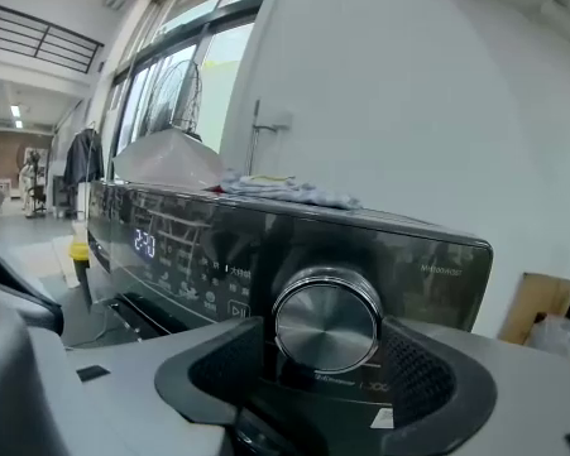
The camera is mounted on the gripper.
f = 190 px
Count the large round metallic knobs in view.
One.
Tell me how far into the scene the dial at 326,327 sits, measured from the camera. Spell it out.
Ten centimetres.
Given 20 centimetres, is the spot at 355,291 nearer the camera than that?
Yep.
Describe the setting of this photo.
It is a bright indoor room with white walls and tall windows, with a dark appliance in the foreground.
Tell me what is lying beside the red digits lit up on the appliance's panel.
The lit digits on the panel are white, not red, and there are small printed symbols and markings beside them.
